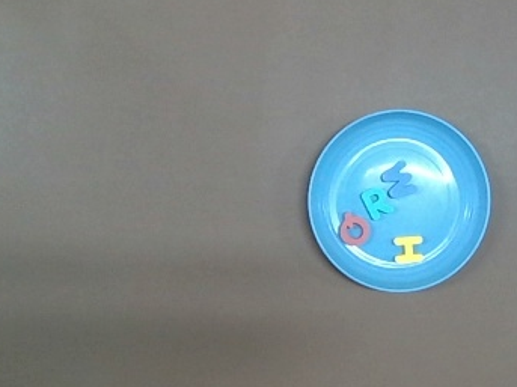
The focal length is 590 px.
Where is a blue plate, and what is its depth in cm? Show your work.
Pixel: (398, 196)
Edge pixels: (308, 201), (489, 201)
Apparent size = 489 - 308 = 181 px
Real size ≈ 19.6 cm
Depth = focal length * real size / apparent size = 590 * 19.6 / 181 = 63.9 cm
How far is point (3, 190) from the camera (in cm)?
64.3
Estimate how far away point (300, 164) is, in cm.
64.9
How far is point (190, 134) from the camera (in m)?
0.645
